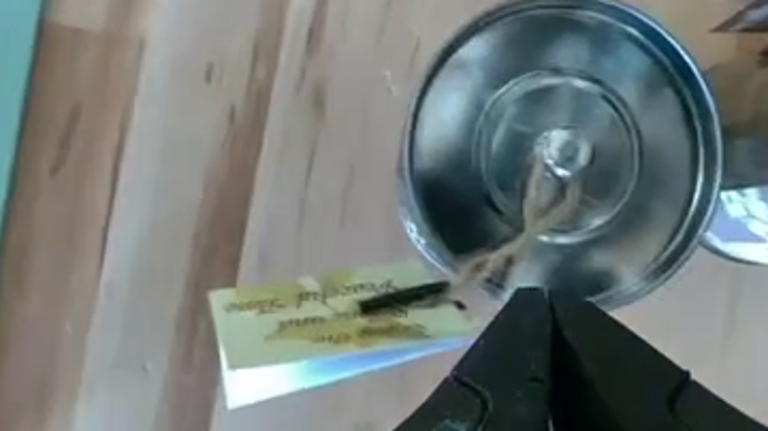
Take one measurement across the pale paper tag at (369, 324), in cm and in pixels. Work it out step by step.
True size: about 5.0 cm
Endpoints: (220, 350), (459, 309)
Size in the image = sqrt((459 - 220)^2 + (350 - 309)^2) = 242 px
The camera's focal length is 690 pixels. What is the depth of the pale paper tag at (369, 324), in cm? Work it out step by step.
Depth = focal length * true size / size in the image = 690 * 5.0 / 242 = 14.3 cm
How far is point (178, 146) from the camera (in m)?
0.234
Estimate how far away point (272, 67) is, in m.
0.239
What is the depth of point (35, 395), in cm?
22.7
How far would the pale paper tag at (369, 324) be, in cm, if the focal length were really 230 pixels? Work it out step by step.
Depth = focal length * true size / size in the image = 230 * 5.0 / 242 = 4.8 cm
